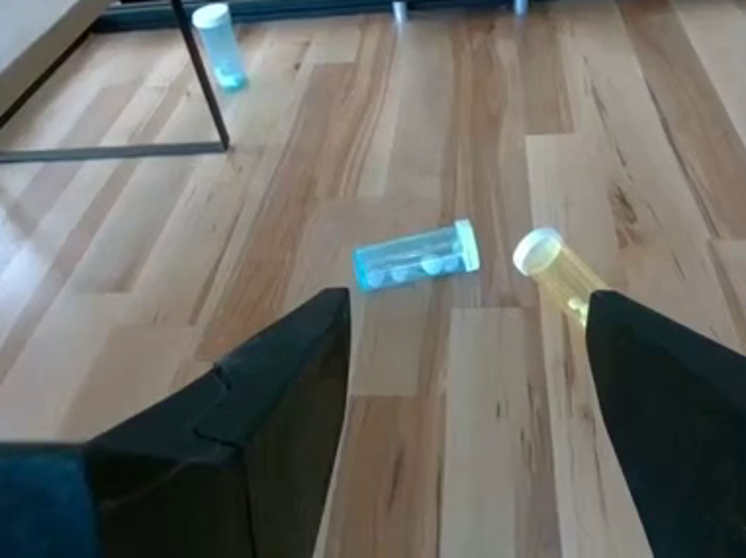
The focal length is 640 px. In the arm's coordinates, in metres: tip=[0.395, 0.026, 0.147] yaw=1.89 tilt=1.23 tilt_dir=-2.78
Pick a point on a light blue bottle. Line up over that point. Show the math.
Light blue bottle: at (416, 257)
Where the gripper would land: below the image
Error right in the image ≈ -0.032 m
Error up in the image ≈ 0.165 m
Image right, in the arm's axes = (cos(yaw), sin(yaw)) = (cos(1.89), sin(1.89)) = (-0.314, 0.949)
Image up, in the arm's axes = (-sin(yaw), cos(yaw)) = (-0.949, -0.314)
Move = error right × image right + error up × image up = -0.032 × (-0.314, 0.949) + 0.165 × (-0.949, -0.314) = (-0.147, -0.082) m
Target = tip + move = (0.395, 0.026) + (-0.147, -0.082) = (0.248, -0.056) m
Length of the move = √((-0.147)² + (-0.082)²) = 0.168 m
Lined up already (within 0.02 m)? 0.168 ≥ 0.02, so no
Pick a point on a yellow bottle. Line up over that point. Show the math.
Yellow bottle: at (557, 269)
Where the gripper would land: below the image
Error right in the image ≈ 0.037 m
Error up in the image ≈ 0.148 m
Image right, in the arm's axes = (cos(yaw), sin(yaw)) = (cos(1.89), sin(1.89)) = (-0.314, 0.949)
Image up, in the arm's axes = (-sin(yaw), cos(yaw)) = (-0.949, -0.314)
Move = error right × image right + error up × image up = 0.037 × (-0.314, 0.949) + 0.148 × (-0.949, -0.314) = (-0.152, -0.011) m
Target = tip + move = (0.395, 0.026) + (-0.152, -0.011) = (0.243, 0.015) m
Length of the move = √((-0.152)² + (-0.011)²) = 0.152 m
Lined up already (within 0.02 m)? 0.152 ≥ 0.02, so no
